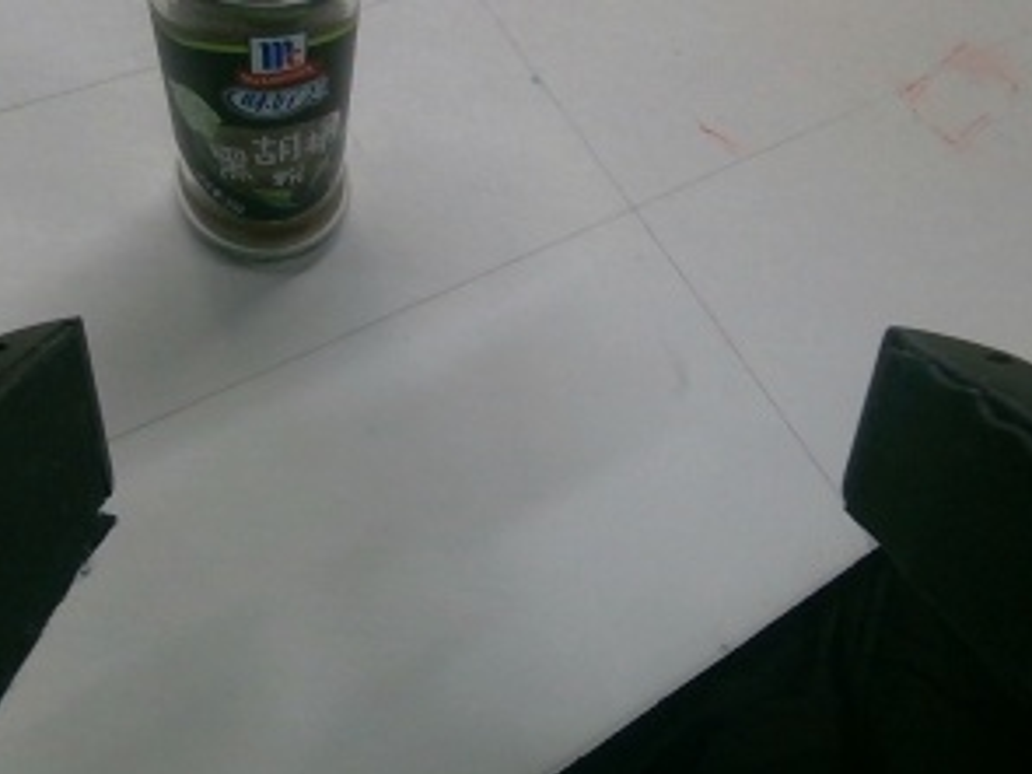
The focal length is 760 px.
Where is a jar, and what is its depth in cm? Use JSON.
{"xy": [257, 54], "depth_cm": 12.9}
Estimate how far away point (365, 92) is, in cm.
21.0
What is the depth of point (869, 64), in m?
0.25
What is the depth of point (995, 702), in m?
0.18
